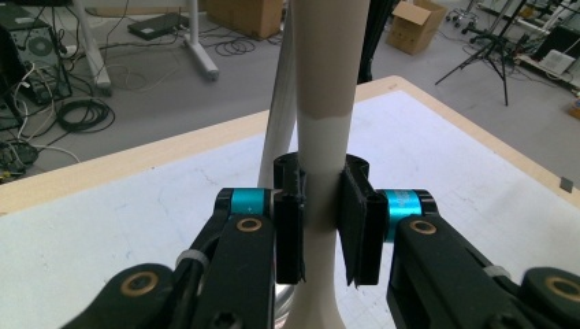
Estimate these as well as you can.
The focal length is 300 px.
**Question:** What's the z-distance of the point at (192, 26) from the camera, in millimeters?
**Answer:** 1904 mm

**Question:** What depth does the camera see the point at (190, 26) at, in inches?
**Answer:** 75.1 in

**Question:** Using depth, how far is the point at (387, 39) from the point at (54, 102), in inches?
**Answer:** 104.8 in

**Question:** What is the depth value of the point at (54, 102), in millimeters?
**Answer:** 1392 mm

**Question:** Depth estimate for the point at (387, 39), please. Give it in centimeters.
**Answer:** 282.9 cm

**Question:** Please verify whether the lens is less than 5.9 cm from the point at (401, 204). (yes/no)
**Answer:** no

